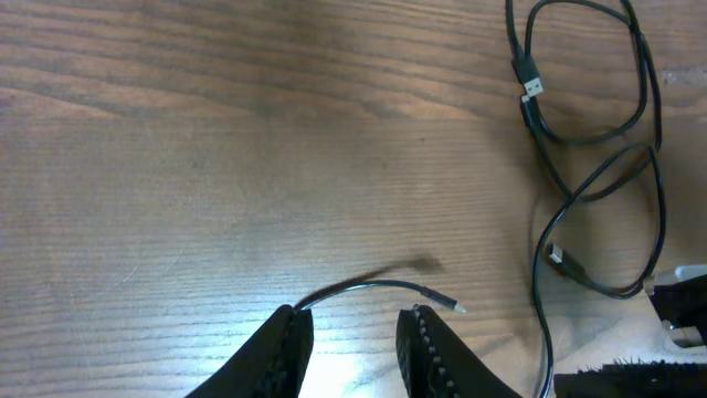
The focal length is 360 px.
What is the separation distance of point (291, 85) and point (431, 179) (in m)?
0.127

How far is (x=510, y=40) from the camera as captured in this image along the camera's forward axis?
0.304m

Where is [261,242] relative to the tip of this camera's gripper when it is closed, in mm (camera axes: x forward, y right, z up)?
(154, -65, 4)

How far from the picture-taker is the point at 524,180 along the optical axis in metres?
0.304

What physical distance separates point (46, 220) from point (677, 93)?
0.538m

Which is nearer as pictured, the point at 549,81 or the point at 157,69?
the point at 157,69

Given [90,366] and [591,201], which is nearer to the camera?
[90,366]

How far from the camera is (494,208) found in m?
0.296

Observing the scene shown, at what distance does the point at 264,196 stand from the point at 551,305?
257 mm

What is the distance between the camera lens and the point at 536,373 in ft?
0.992

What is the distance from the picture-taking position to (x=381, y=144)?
0.897ft

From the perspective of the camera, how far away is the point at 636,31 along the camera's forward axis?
338mm

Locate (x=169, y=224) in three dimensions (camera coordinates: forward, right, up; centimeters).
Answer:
(23.5, -12.3, -1.7)

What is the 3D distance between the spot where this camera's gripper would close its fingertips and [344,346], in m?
0.183

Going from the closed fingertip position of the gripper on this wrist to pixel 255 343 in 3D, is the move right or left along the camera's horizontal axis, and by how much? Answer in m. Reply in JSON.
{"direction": "left", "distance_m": 0.019}

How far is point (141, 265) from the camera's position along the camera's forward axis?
230 mm

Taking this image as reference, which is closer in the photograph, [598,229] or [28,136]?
[28,136]

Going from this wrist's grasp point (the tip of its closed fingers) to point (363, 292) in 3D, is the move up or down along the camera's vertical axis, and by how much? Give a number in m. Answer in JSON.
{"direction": "down", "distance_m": 0.035}

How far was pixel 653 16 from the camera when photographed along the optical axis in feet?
1.138

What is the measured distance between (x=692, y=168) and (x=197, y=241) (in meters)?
0.458

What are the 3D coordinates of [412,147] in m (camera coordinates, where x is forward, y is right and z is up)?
(0.280, 0.044, 0.040)

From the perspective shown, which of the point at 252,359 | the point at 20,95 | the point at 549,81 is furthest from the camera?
the point at 549,81

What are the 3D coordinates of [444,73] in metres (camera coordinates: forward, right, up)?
(0.289, 0.071, 0.102)

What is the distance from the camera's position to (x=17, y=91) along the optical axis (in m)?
0.216

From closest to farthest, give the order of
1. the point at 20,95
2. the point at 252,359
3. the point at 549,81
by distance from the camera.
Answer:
the point at 252,359 < the point at 20,95 < the point at 549,81

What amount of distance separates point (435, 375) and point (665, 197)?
39.5 cm

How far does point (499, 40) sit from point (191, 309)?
0.317 meters
